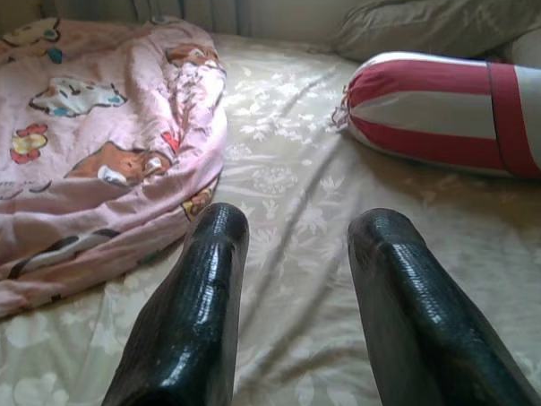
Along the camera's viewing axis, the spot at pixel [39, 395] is 13.9 inches out.
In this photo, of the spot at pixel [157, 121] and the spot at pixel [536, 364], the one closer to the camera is the spot at pixel [536, 364].
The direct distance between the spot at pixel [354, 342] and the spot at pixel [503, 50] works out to 41.9 inches.
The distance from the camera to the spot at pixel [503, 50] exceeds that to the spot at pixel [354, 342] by 24.9 inches.
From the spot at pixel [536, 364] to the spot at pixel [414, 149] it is 15.5 inches.
